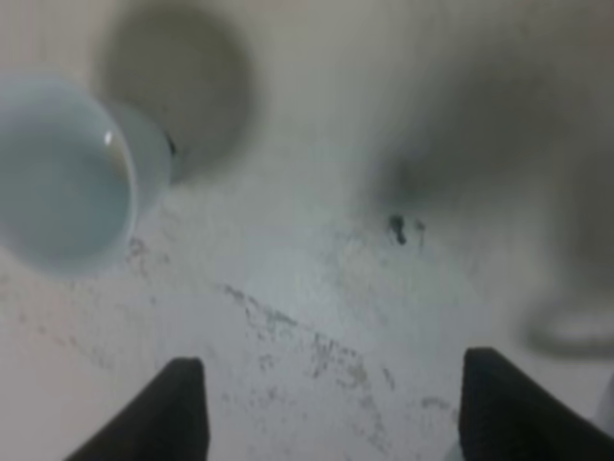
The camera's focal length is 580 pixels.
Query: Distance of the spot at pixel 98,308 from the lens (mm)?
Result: 215 millimetres
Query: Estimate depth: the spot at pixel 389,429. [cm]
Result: 18.7 centimetres
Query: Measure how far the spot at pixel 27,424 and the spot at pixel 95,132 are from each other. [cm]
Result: 14.2 centimetres
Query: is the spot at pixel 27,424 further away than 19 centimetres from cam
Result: yes
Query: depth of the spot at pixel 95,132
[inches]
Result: 7.0 inches
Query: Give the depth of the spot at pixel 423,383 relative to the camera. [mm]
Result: 178 millimetres
